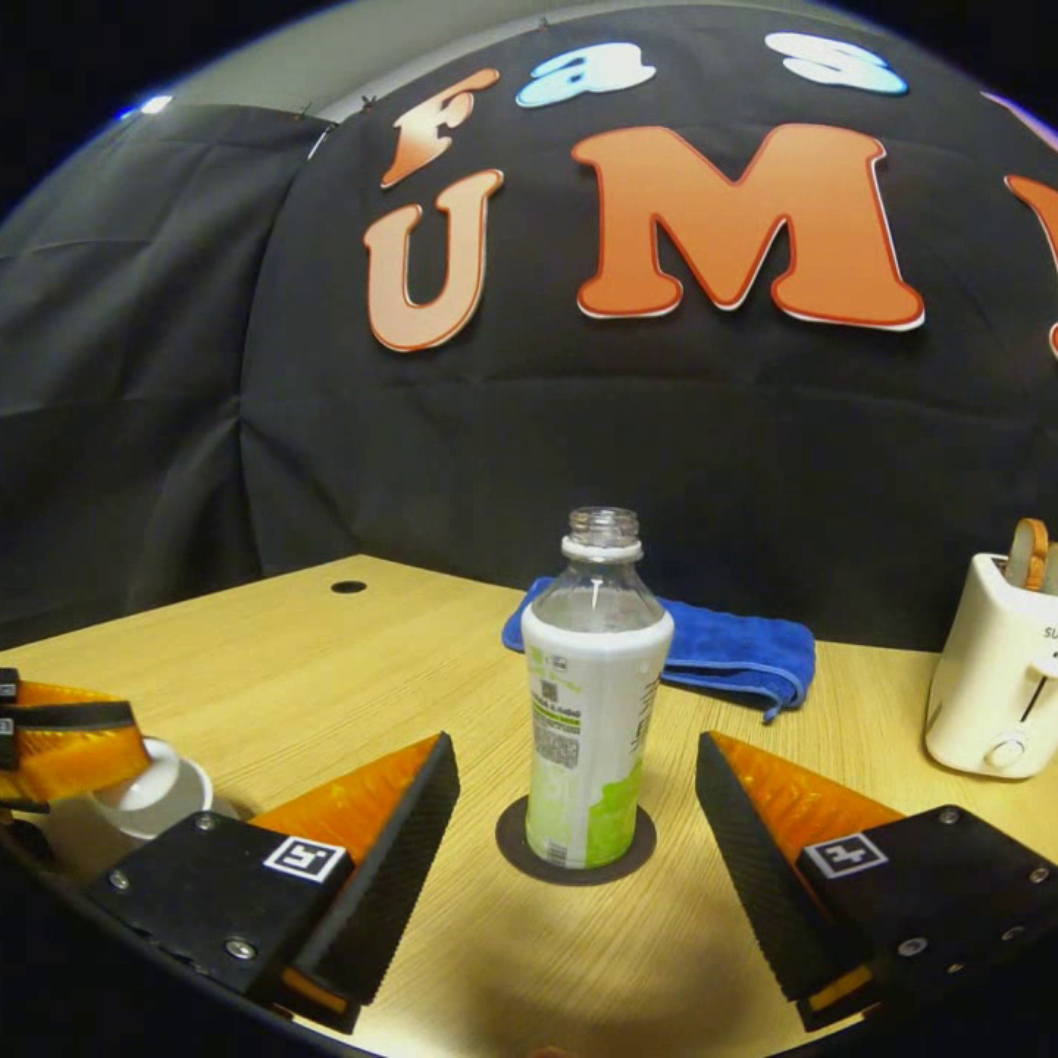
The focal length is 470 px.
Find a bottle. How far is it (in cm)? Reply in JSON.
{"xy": [597, 622], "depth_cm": 14.6}
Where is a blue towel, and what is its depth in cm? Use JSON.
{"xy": [747, 656], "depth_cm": 36.4}
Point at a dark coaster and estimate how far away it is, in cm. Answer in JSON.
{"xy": [512, 828], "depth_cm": 21.2}
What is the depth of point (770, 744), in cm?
29.3
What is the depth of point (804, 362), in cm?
34.4
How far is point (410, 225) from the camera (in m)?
0.507
